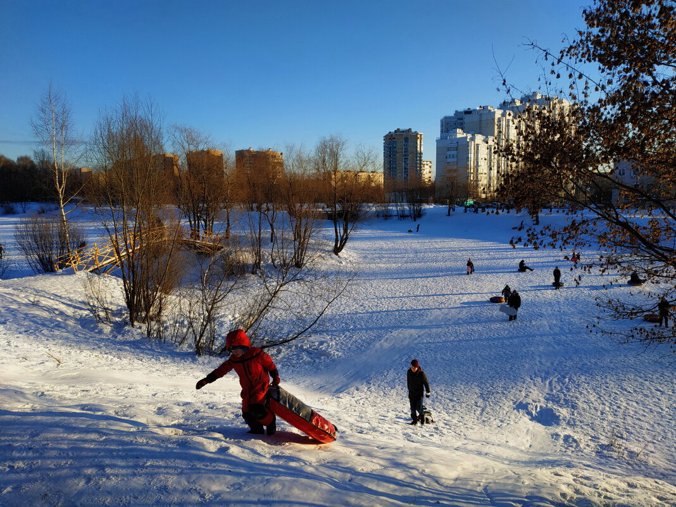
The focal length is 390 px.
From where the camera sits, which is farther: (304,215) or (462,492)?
(304,215)

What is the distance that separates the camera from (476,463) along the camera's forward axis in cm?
605

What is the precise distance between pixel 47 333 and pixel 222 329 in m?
5.87

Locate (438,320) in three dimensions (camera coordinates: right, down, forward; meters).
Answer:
(4.55, 3.02, 17.58)

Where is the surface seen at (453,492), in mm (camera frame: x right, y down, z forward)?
(1381, 2860, 4664)

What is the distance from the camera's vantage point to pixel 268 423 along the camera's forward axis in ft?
17.8

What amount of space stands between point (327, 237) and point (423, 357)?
31567 millimetres

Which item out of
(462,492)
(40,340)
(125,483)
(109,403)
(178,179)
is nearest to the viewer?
(125,483)

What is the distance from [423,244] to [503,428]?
36.4m

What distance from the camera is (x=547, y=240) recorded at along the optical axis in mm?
38719

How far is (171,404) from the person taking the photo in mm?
6984

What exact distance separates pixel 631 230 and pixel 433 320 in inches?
468

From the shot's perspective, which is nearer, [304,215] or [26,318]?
[26,318]

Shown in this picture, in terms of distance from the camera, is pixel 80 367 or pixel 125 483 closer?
pixel 125 483

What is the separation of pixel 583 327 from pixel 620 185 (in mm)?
11431

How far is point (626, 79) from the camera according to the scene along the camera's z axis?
5.94 meters

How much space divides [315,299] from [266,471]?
59.0ft

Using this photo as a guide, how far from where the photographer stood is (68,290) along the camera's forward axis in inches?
663

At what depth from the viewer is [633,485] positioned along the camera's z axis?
5801 mm

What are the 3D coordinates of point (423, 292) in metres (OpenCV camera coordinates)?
(4.97, 2.26, 22.80)

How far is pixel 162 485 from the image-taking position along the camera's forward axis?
396cm

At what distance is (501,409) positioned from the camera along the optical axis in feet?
32.8

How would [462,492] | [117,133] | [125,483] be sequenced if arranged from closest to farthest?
[125,483] < [462,492] < [117,133]
